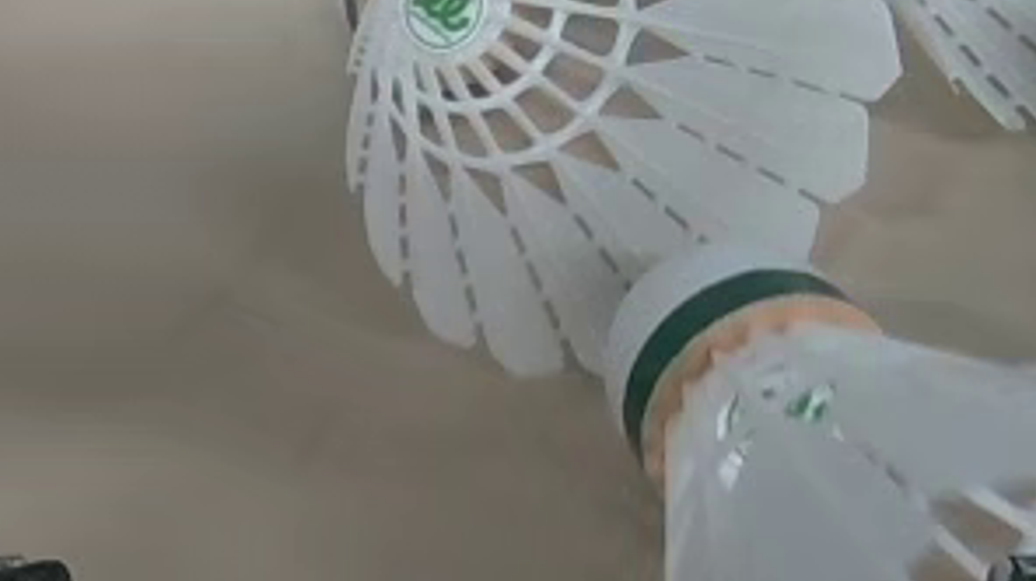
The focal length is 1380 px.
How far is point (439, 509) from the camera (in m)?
0.148
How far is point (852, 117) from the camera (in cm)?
14.6
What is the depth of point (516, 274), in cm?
15.5
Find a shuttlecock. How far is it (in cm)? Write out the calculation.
Position in the image: (628, 40)
Opposite edges: (355, 46), (886, 86)
Size in the image = √((886 − 355)² + (86 − 46)²) = 533 px
Real size ≈ 6.0 cm
Distance from the camera = focal length × real size ÷ size in the image = 1380 × 6.0 ÷ 533 = 15.5 cm
